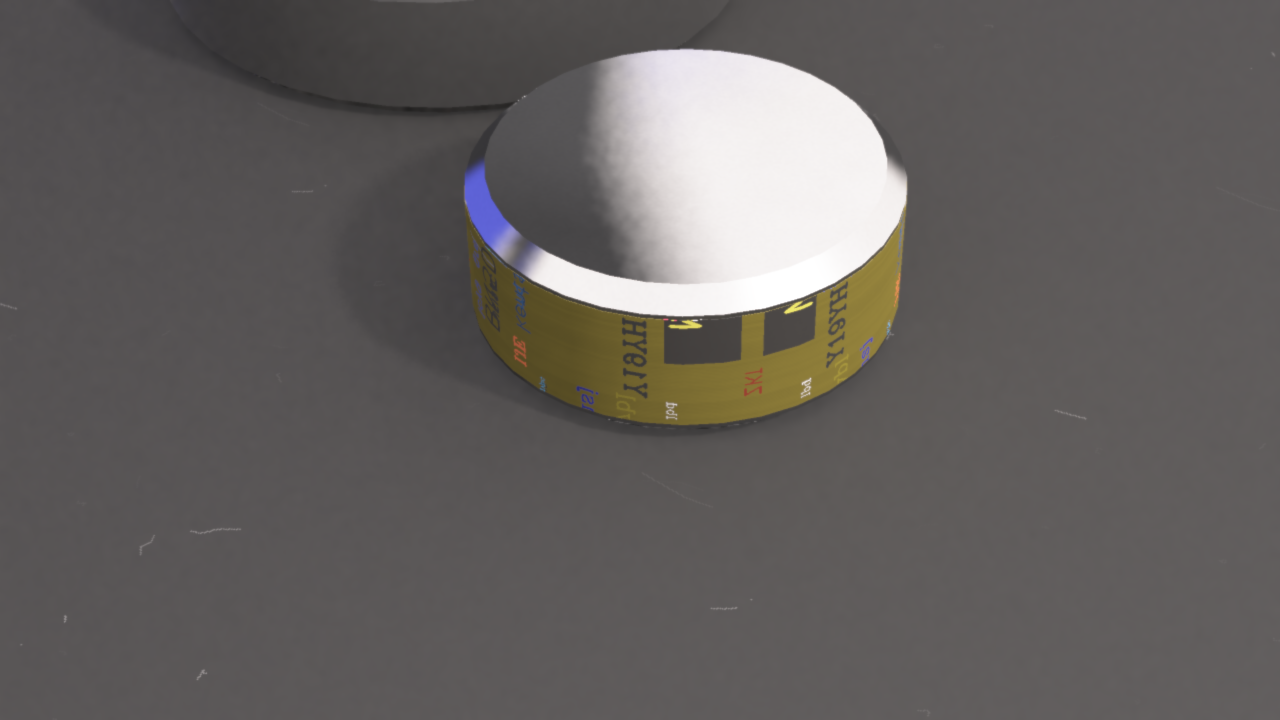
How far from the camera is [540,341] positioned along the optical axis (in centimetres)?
41.1

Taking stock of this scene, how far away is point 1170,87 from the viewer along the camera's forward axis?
1.650 ft

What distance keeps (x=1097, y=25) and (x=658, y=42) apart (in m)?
0.11

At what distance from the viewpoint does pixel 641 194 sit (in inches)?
16.34

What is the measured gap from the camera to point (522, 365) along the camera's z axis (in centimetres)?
42.0

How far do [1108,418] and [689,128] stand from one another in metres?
0.10

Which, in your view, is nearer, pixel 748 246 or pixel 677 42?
pixel 748 246

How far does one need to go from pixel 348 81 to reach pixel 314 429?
0.345 feet

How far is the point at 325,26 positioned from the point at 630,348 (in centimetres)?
12.8

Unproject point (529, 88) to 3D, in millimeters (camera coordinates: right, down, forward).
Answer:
(-25, -60, 493)

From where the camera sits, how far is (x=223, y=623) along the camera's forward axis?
38.1cm

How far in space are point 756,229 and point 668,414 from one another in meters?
0.04

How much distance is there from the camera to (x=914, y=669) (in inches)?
14.62

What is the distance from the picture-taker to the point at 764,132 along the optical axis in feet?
1.41

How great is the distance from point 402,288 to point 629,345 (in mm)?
70

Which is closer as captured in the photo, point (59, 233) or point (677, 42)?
point (59, 233)

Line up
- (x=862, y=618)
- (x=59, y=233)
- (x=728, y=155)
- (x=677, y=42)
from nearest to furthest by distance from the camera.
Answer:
(x=862, y=618) < (x=728, y=155) < (x=59, y=233) < (x=677, y=42)

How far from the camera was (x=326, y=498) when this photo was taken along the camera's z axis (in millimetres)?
404

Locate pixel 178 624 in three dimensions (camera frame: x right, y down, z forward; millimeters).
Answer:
(-79, 45, 381)

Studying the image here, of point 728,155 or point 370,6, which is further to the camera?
point 370,6

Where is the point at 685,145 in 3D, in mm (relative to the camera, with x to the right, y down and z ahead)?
(9, -41, 427)

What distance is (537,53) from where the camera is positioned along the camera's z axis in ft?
1.60

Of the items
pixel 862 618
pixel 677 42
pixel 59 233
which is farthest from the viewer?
pixel 677 42
